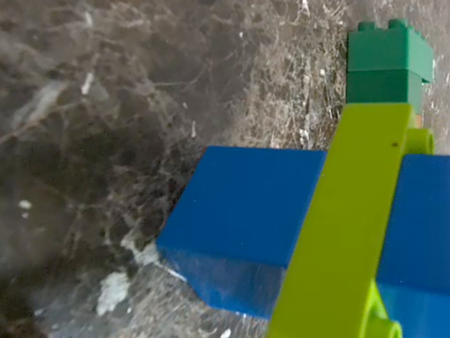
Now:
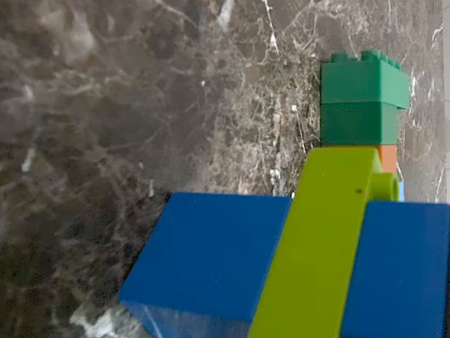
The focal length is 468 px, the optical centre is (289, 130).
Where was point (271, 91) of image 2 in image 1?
[302, 52]
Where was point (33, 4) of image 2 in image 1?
out of view
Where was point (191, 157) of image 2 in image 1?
[229, 105]
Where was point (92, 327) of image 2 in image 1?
[140, 254]
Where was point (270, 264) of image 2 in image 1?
[313, 196]
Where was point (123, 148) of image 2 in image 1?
[169, 86]
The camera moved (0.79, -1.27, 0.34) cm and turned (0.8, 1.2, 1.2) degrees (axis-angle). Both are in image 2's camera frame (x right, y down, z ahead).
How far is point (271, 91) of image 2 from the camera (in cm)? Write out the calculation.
Match in image 1: (302, 52)
Lens distortion: small, but non-square pixels can throw off triangulation
Estimated depth ≈ 19.1 cm
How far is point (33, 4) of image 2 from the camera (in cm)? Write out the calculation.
Match in image 1: out of view, so can't triangulate
Estimated depth ≈ 9.7 cm
